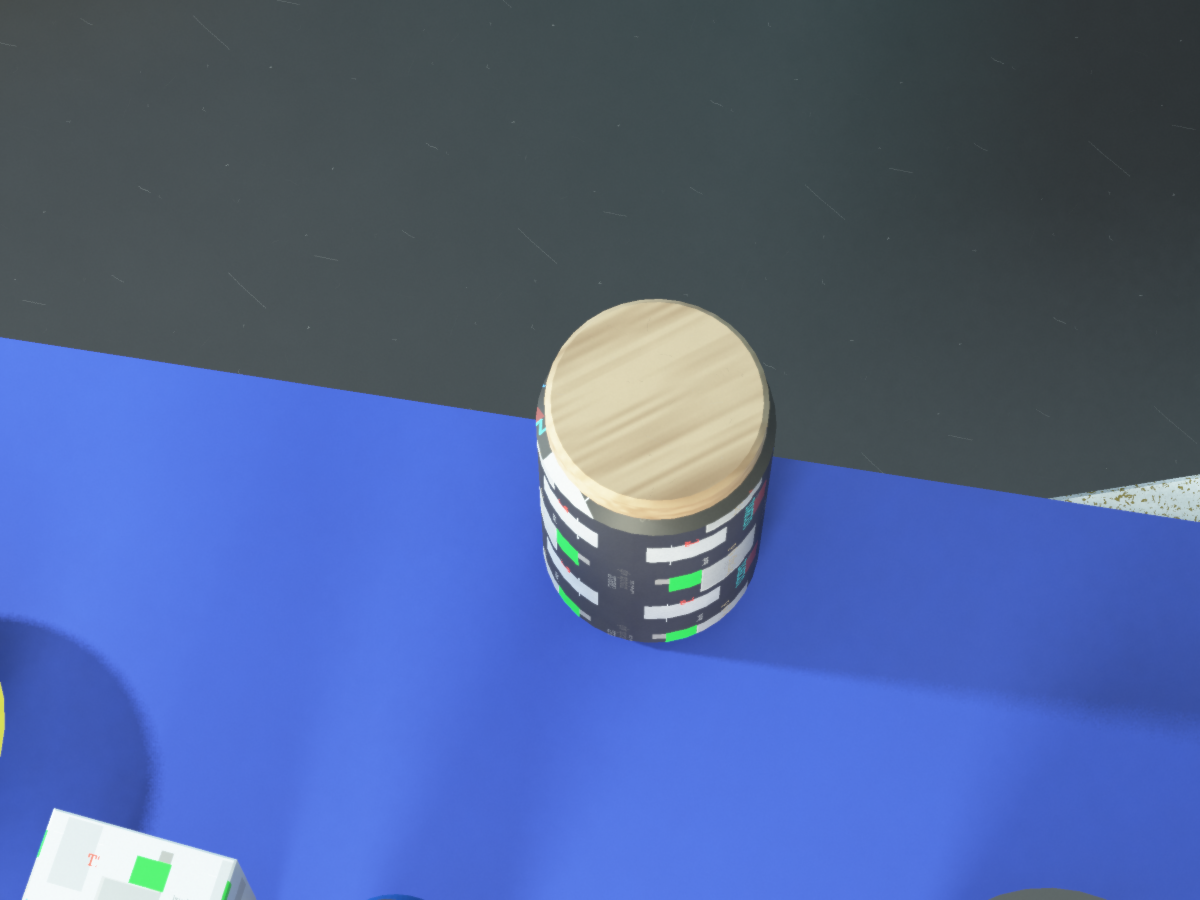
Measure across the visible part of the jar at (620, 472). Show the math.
True size ≈ 7.9 cm
Endpoints: (539, 477), (771, 464)
Size in the image = sqrt((771 - 539)^2 + (477 - 464)^2) = 232 px
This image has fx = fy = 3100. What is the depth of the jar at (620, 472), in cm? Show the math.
Depth = focal length * true size / size in the image = 3100 * 7.9 / 232 = 105.6 cm
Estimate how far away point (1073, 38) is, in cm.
206.6
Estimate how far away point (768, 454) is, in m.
1.04
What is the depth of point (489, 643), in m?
1.15
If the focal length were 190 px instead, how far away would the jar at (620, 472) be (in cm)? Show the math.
Depth = focal length * true size / size in the image = 190 * 7.9 / 232 = 6.5 cm
